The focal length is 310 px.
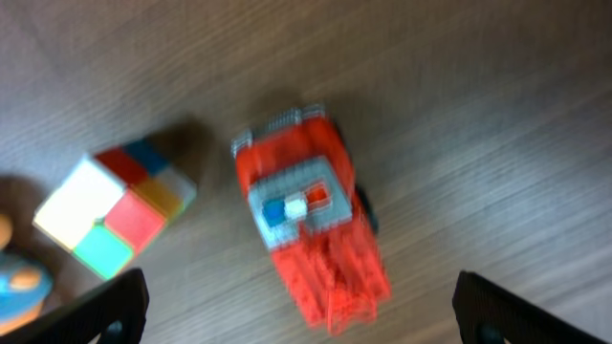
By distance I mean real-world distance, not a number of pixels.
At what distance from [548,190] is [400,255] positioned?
0.106 meters

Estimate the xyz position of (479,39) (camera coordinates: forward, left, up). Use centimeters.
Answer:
(17.8, -10.2, 7.6)

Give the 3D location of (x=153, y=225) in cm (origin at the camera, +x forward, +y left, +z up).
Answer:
(15.4, 7.5, -2.7)

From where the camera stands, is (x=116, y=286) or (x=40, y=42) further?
(x=40, y=42)

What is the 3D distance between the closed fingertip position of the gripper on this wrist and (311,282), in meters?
0.073

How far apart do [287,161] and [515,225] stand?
0.550ft

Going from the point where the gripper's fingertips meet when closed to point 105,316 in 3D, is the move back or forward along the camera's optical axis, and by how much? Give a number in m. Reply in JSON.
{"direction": "back", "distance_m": 0.020}

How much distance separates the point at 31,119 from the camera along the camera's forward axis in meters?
0.192

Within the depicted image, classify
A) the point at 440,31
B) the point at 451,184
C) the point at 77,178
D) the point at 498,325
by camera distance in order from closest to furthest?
the point at 498,325 → the point at 77,178 → the point at 440,31 → the point at 451,184

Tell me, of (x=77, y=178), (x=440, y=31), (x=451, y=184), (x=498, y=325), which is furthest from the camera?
(x=451, y=184)

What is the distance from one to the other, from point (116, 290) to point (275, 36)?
0.150 m

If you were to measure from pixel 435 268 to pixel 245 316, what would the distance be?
14.4 cm

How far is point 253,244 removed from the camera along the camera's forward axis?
8.47 inches

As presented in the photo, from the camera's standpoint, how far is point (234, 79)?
0.185m

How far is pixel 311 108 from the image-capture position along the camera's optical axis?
0.621ft

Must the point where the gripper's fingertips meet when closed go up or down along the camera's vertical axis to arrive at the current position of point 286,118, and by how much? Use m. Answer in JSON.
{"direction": "up", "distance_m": 0.067}

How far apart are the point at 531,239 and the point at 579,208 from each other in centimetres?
3.6

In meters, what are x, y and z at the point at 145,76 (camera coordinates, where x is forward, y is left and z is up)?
(0.185, 0.094, 0.056)

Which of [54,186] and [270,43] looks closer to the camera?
[270,43]

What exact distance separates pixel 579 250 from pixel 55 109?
1.182ft

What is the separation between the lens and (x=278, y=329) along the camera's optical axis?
0.235 metres

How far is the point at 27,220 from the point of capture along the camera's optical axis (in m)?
0.211

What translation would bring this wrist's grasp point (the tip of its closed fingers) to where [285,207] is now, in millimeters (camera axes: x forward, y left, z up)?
(54, 8, 17)

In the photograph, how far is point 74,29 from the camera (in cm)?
17.8

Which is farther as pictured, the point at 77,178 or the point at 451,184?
the point at 451,184

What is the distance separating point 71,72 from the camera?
18.4 centimetres

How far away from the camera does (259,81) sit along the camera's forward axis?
7.29 inches
